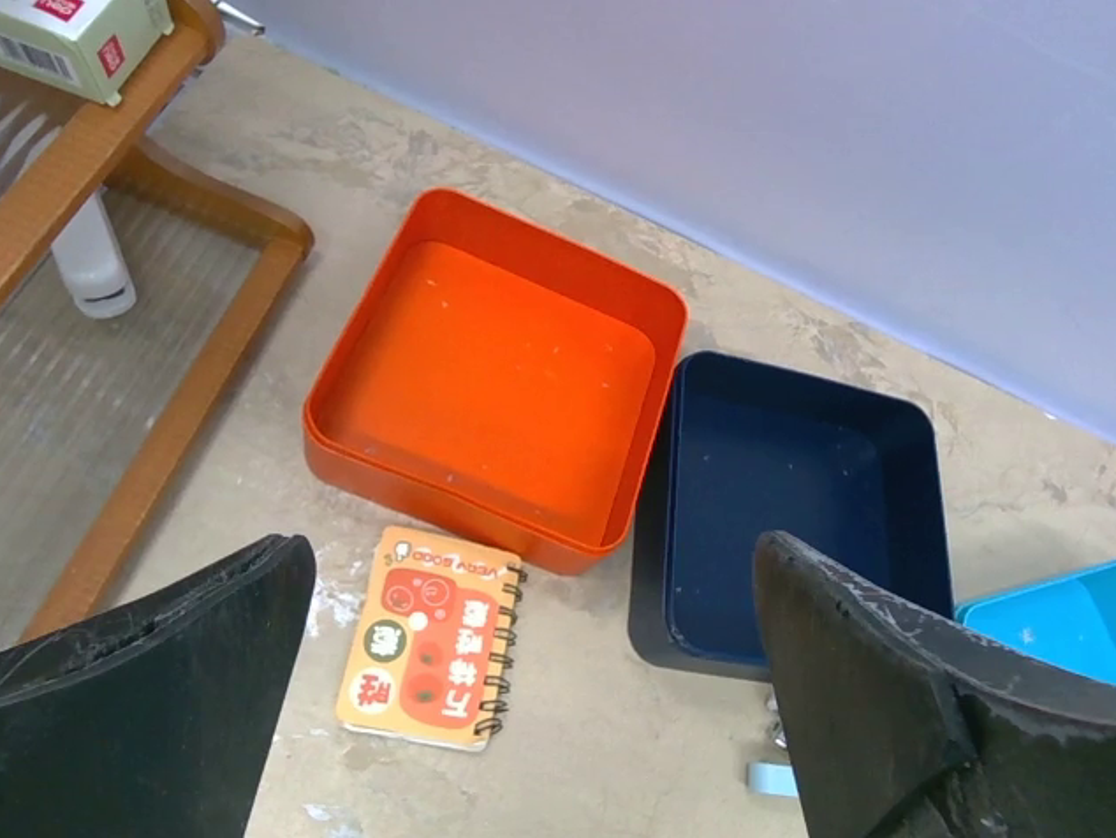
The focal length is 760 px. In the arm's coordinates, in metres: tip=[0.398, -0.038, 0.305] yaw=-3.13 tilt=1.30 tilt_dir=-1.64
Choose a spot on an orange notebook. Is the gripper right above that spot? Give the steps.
Orange notebook: pixel (425, 687)
Going straight down, the gripper lands at: (401, 701)
Gap right in the picture ≈ 0.012 m
Gap up in the picture ≈ 0.007 m
Picture right, in the arm's axes = (cos(yaw), sin(yaw)) = (cos(-3.13), sin(-3.13)) = (-1.000, -0.012)
Picture up, in the arm's axes = (-sin(yaw), cos(yaw)) = (0.012, -1.000)
Move = gap right × picture right + gap up × picture up = 0.012 × (-1.000, -0.012) + 0.007 × (0.012, -1.000) = (-0.012, -0.007) m
New position = tip + move = (0.398, -0.038) + (-0.012, -0.007) = (0.386, -0.045) m
Distance to move = √((-0.012)² + (-0.007)²) = 0.014 m
Lined up (within 0.02 m)? 0.014 < 0.02, so yes
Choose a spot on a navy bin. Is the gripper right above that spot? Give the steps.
Navy bin: pixel (792, 451)
Going straight down, the gripper lands at: (401, 701)
Gap right in the picture ≈ 0.252 m
Gap up in the picture ≈ 0.173 m
Picture right, in the arm's axes = (cos(yaw), sin(yaw)) = (cos(-3.13), sin(-3.13)) = (-1.000, -0.012)
Picture up, in the arm's axes = (-sin(yaw), cos(yaw)) = (0.012, -1.000)
Move = gap right × picture right + gap up × picture up = 0.252 × (-1.000, -0.012) + 0.173 × (0.012, -1.000) = (-0.250, -0.176) m
New position = tip + move = (0.398, -0.038) + (-0.250, -0.176) = (0.148, -0.214) m
Distance to move = √((-0.250)² + (-0.176)²) = 0.306 m
Lined up (within 0.02 m)? 0.306 ≥ 0.02, so no
